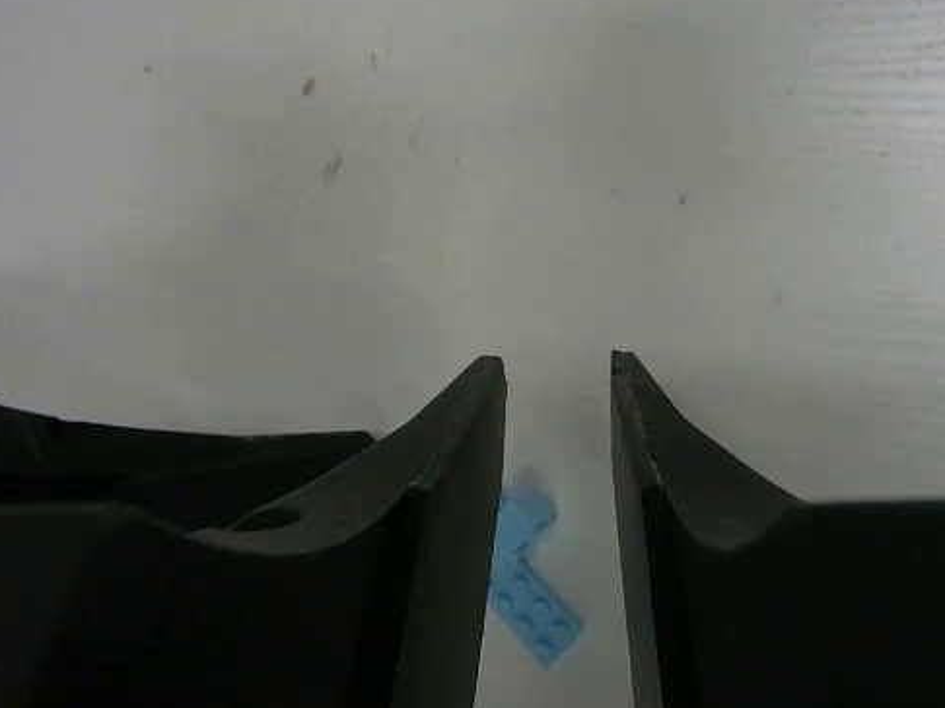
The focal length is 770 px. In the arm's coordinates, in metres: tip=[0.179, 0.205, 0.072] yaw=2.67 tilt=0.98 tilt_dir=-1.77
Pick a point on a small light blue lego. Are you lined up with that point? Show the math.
Small light blue lego: pixel (525, 601)
Where the gripper would land if lowered straight down: (641, 355)
Gap right in the picture ≈ -0.034 m
Gap up in the picture ≈ -0.068 m
Picture right, in the arm's axes = (cos(yaw), sin(yaw)) = (cos(2.67), sin(2.67)) = (-0.891, 0.454)
Picture up, in the arm's axes = (-sin(yaw), cos(yaw)) = (-0.454, -0.891)
Move = gap right × picture right + gap up × picture up = -0.034 × (-0.891, 0.454) + (-0.068) × (-0.454, -0.891) = (0.061, 0.045) m
Goal = tip + move = (0.179, 0.205) + (0.061, 0.045) = (0.240, 0.250) m
Length of the move = √(0.061² + 0.045²) = 0.076 m
Lined up (within 0.02 m)? 0.076 ≥ 0.02, so no
